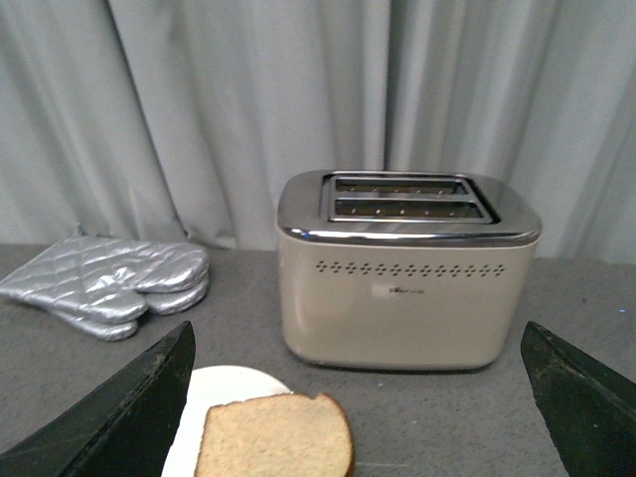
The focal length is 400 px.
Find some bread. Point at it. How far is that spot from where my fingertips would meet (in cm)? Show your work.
Where the fingertips would meet: pixel (349, 332), depth ≈ 10.0 cm
Bread: pixel (281, 434), depth ≈ 34.9 cm
Ahead = object depth - fingertip depth = 34.9 - 10.0 = 24.9 cm
Right of the fingertips ≈ -4.0 cm
Down from the fingertips ≈ 14.7 cm
Total distance = sqrt(ahead^2 + right^2 + down^2) = sqrt(24.9^2 + (-4.0)^2 + 14.7^2) = 29.2 cm
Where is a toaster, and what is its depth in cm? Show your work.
Location: (402, 265)
Edge pixels: (278, 268), (526, 273)
Span in the image = sqrt((526 - 278)^2 + (273 - 268)^2) = 248 px
Real span ≈ 23.1 cm
Depth = focal length * real span / span in the image = 400 * 23.1 / 248 = 37.3 cm
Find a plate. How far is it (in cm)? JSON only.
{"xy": [215, 385], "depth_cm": 41.2}
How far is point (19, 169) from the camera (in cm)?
59.9
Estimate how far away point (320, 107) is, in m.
0.53
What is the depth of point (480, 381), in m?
0.42
